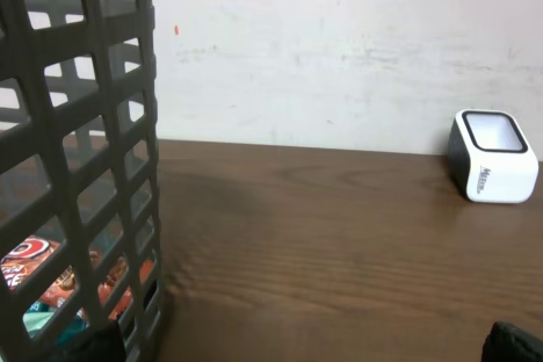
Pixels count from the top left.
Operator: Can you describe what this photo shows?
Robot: A dark plastic basket with an open grid of holes stands at the left on a brown wood-grain surface, with some colourful packets visible through it. A small white and black device sits at the right, near a pale, scuffed wall. Dark gripper tips show at the lower edges of the picture.
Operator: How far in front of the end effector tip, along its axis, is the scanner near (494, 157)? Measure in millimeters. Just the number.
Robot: 362
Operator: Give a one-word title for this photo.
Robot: Tabletop
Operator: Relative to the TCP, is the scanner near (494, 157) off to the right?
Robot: yes
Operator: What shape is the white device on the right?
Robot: It is roughly a cube with rounded corners.
